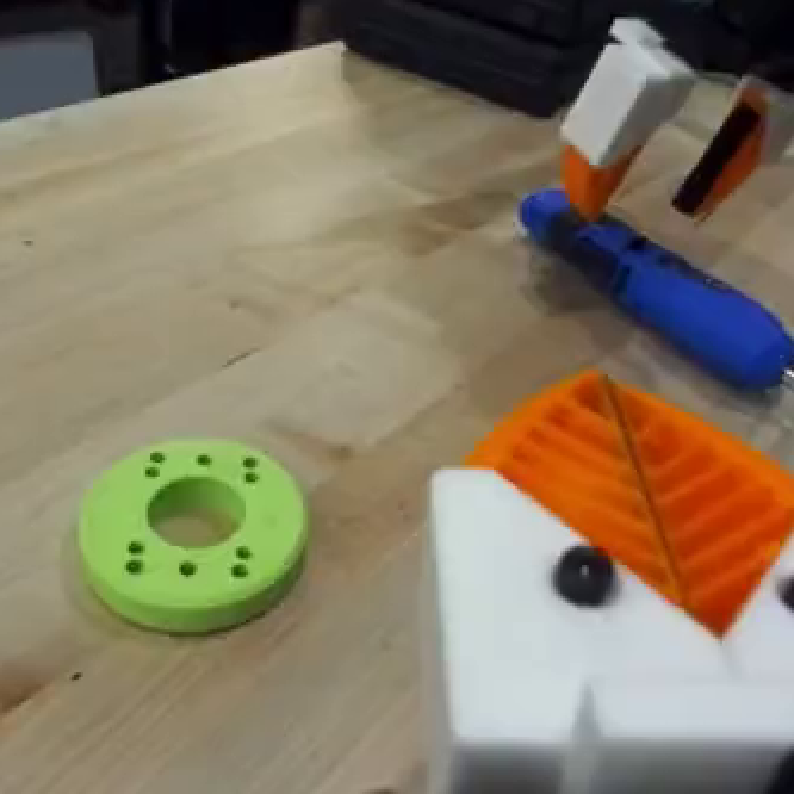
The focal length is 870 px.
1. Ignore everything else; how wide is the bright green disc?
roughly 85 mm
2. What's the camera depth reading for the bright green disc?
roughly 313 mm
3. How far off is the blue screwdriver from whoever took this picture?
roughly 479 mm
